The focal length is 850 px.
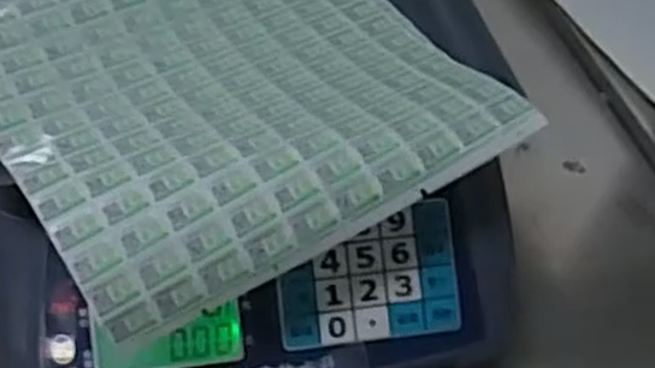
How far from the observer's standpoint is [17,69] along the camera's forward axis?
51.9 centimetres

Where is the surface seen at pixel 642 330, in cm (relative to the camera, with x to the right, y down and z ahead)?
(20.9, 9.8, 59.4)

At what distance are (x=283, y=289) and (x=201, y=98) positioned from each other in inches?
5.08

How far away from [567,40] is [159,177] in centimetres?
48.6

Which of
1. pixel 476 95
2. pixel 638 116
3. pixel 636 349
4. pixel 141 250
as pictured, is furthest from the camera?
pixel 638 116

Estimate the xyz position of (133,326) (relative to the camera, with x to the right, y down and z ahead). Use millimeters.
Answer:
(-104, 77, 448)

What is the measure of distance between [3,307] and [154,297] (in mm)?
108

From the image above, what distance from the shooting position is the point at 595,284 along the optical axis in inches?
24.23

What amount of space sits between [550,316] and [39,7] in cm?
40.0

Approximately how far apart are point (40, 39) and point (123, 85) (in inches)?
2.61

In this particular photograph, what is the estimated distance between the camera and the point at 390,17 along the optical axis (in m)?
0.61

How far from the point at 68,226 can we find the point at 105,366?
101mm

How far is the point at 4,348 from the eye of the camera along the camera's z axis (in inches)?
19.31

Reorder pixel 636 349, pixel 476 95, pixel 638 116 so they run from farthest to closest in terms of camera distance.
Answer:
pixel 638 116 → pixel 636 349 → pixel 476 95

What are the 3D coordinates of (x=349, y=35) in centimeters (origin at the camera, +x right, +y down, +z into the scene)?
(1.5, -10.1, 58.7)

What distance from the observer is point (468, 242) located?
21.71 inches

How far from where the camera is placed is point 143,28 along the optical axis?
0.56 meters

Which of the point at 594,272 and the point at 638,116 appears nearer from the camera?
the point at 594,272

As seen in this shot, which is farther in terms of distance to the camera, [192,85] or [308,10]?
[308,10]

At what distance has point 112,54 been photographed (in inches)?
21.24

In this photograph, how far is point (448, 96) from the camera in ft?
1.74

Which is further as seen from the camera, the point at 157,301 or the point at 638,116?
the point at 638,116

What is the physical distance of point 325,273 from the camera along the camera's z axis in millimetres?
524
